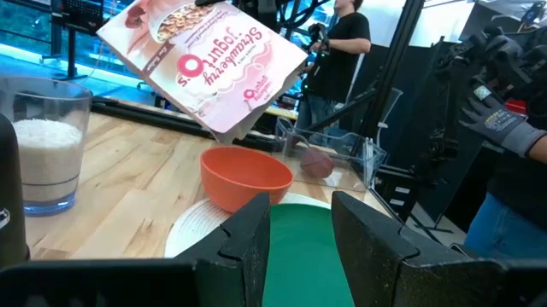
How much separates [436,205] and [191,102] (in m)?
3.285

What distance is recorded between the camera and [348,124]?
2.692 feet

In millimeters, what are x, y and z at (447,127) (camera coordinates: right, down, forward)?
(489, -82, 784)

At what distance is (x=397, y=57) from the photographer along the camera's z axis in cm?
73.1

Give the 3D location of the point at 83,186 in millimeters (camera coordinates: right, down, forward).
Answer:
(-286, 45, 406)

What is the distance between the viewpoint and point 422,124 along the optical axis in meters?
3.176

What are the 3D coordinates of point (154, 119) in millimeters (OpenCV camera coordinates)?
(-317, -95, 718)

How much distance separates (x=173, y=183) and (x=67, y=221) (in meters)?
0.171

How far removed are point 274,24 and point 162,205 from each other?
1.171ft

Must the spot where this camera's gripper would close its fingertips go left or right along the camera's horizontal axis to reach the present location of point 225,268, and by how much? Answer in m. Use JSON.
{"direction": "left", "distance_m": 0.019}

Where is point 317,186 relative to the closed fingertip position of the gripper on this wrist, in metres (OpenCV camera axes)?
(0.087, 0.051, 0.540)

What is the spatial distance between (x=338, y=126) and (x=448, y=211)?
10.278ft

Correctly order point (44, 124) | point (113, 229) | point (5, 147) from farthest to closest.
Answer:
point (113, 229) > point (44, 124) > point (5, 147)

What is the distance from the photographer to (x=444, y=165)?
0.865 metres

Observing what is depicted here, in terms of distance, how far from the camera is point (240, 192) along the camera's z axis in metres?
0.381

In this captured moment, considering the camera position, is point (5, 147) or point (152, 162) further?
point (152, 162)

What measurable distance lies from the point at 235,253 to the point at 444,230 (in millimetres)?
3475

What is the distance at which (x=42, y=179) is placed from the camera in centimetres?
30.8

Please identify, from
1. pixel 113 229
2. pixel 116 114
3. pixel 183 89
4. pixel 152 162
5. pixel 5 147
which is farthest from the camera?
pixel 116 114

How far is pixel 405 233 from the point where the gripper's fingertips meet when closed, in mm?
46

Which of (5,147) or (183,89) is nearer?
(5,147)

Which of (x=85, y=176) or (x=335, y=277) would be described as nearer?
(x=335, y=277)

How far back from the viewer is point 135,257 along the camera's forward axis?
1.028 ft

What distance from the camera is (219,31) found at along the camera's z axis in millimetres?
428

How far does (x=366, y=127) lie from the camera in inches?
31.39

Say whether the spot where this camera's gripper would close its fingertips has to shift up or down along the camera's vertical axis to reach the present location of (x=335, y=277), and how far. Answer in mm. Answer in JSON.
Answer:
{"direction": "down", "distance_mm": 137}

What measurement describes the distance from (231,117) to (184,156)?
0.872ft
